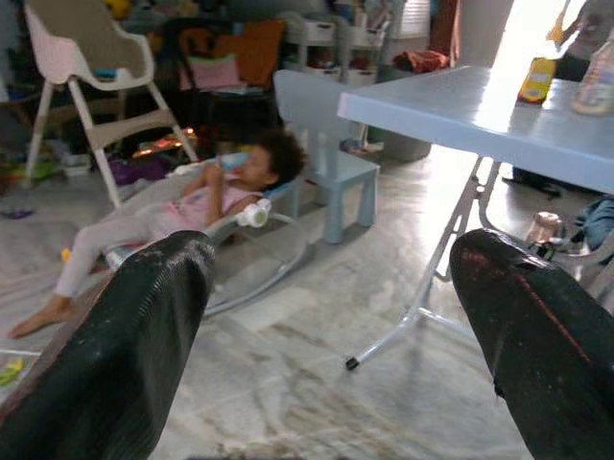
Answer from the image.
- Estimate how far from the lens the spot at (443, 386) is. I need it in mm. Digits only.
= 1035
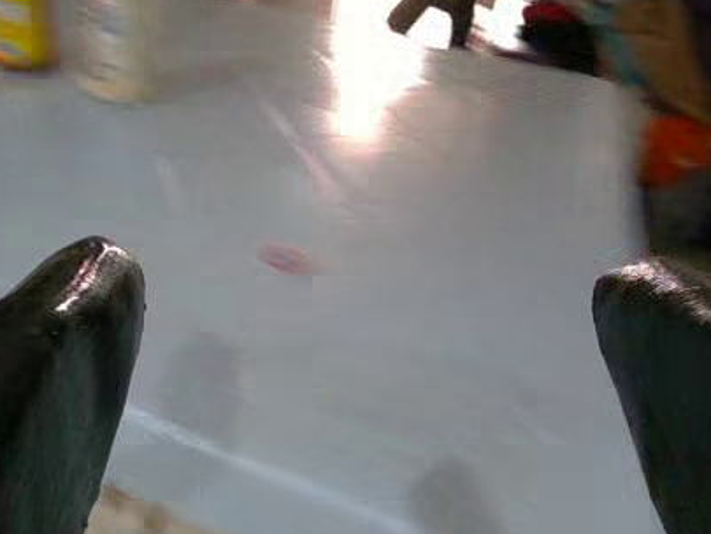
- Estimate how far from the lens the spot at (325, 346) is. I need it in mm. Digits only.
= 329
